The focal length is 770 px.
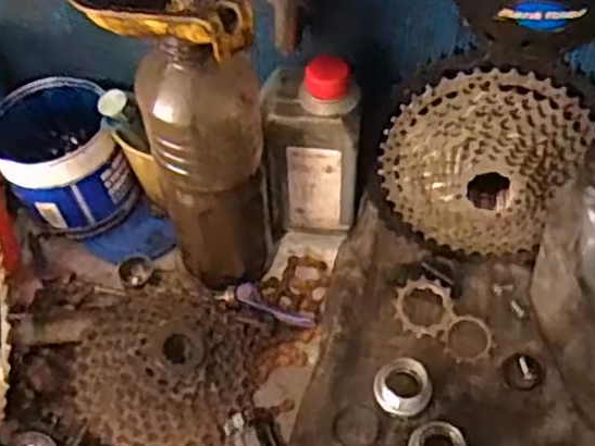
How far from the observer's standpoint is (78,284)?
0.627 metres

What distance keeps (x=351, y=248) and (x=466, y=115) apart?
0.511 ft

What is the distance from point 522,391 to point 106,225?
0.369m

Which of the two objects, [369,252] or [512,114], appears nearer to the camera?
[512,114]

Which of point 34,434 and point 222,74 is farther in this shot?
point 34,434

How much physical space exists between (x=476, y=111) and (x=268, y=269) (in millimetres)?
218

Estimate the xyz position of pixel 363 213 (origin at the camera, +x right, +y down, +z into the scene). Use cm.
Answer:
(5.7, -0.8, 65.4)

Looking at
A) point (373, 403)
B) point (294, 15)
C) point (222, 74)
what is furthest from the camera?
point (373, 403)

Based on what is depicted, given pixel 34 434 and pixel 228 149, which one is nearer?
pixel 228 149

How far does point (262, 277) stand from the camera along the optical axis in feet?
2.090

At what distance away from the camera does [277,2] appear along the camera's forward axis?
50.4cm

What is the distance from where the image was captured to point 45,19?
61.5 cm

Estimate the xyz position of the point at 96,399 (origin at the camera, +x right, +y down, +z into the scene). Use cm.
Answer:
(-14.5, 12.7, 55.6)

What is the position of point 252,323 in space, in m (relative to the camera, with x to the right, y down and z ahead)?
(-0.035, 0.080, 0.609)

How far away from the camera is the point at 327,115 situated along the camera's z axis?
0.540 m

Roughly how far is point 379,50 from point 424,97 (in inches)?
1.89

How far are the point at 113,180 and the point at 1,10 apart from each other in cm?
15.7

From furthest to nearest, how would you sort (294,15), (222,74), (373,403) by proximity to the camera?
1. (373,403)
2. (294,15)
3. (222,74)

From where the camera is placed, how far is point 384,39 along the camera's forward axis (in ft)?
1.813

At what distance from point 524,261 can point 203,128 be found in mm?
316

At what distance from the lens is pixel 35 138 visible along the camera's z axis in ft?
2.178

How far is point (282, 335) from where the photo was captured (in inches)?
24.00

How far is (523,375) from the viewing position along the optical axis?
59.0 centimetres
